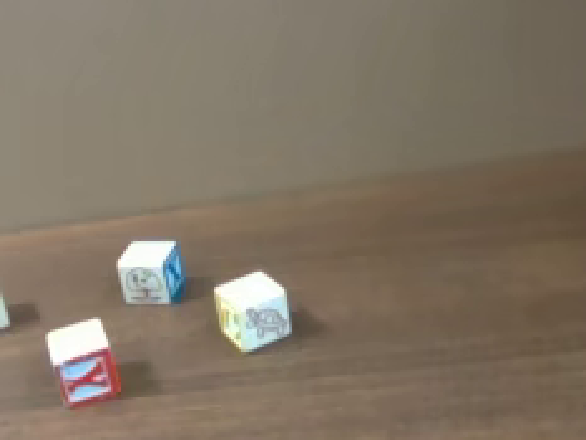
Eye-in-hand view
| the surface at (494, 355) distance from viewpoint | 16.7 inches |
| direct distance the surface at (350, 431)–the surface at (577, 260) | 7.9 inches |
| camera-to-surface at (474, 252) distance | 20.7 inches |
